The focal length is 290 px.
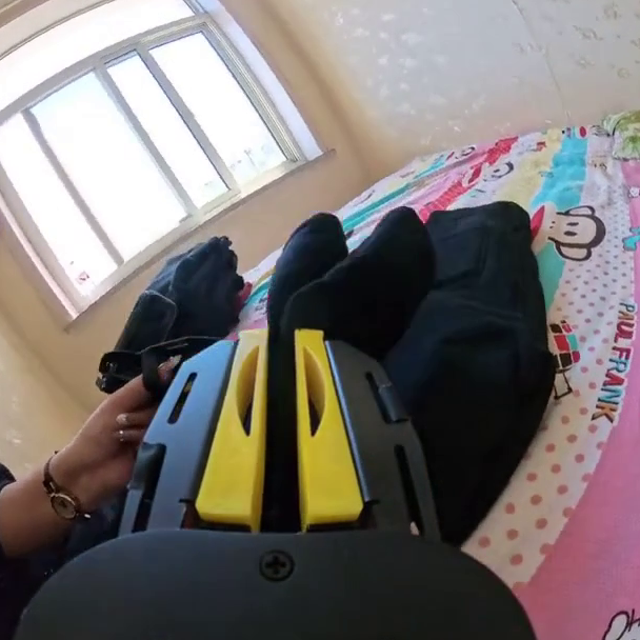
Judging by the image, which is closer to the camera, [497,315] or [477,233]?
[497,315]

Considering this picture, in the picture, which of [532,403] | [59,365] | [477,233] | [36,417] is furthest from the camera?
[59,365]

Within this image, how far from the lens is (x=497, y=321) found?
0.897ft

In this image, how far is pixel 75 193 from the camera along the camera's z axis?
126.6 centimetres

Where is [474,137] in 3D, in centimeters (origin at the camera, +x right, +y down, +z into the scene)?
(86.1, -97.6, 132.9)

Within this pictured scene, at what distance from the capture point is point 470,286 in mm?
359

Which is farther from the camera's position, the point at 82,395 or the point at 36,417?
the point at 82,395

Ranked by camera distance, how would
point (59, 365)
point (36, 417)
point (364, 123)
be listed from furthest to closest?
1. point (364, 123)
2. point (59, 365)
3. point (36, 417)

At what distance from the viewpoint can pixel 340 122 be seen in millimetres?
1902

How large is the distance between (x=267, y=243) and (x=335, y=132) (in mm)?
991

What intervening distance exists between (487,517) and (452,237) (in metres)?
0.405

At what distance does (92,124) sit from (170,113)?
20.33 inches

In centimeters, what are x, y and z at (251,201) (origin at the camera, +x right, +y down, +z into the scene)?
(-39.9, -72.1, 167.3)

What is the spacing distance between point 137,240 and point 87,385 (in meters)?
0.915

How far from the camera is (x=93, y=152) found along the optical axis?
128.6cm

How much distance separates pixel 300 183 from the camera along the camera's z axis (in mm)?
1818

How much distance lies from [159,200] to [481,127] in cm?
188.0

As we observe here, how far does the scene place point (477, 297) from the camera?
33.6 cm

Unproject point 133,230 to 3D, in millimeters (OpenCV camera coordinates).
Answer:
(-1105, -565, 1500)

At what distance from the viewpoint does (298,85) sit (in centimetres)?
169.9

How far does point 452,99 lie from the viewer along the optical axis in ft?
4.170

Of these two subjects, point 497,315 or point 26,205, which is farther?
point 26,205

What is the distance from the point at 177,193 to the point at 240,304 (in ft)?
4.072
